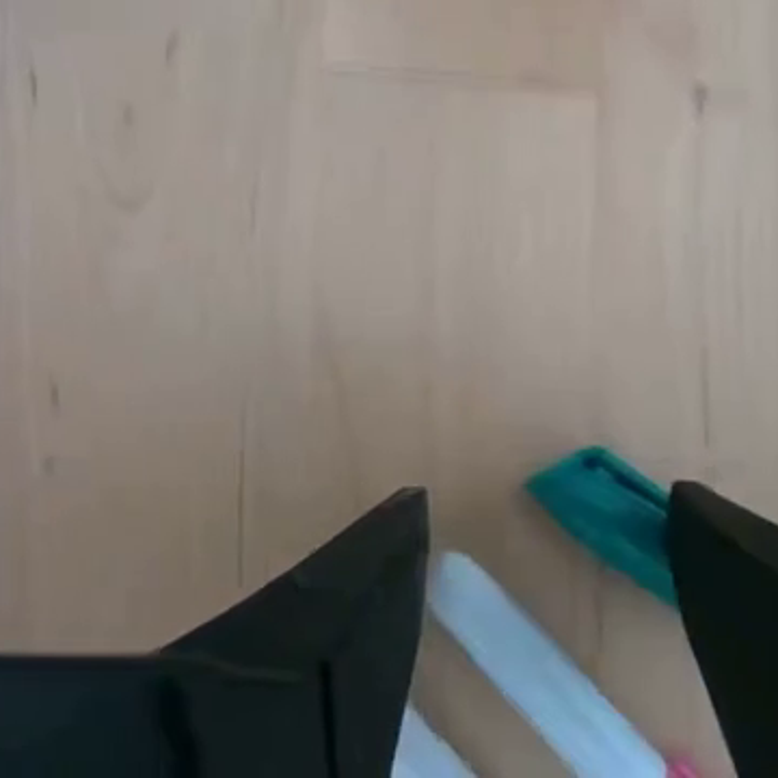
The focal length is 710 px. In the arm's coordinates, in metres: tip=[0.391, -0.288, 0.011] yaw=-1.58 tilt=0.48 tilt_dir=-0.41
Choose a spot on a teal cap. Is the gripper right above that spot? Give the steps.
Teal cap: at (606, 513)
Spot straight below the gripper: (540, 511)
Offset right in the picture: about 0.009 m
Offset up in the picture: about 0.000 m
Picture right, in the arm's axes = (cos(yaw), sin(yaw)) = (cos(-1.58), sin(-1.58)) = (-0.009, -1.000)
Picture up, in the arm's axes = (-sin(yaw), cos(yaw)) = (1.000, -0.009)
Move = offset right * picture right + offset up * picture up = 0.009 * (-0.009, -1.000) + 0.000 * (1.000, -0.009) = (0.000, -0.009) m
Target = tip + move = (0.391, -0.288) + (0.000, -0.009) = (0.391, -0.297) m
Length of the move = sqrt(0.000^2 + (-0.009)^2) = 0.009 m
Lined up (within 0.02 m)? 0.009 < 0.02, so yes
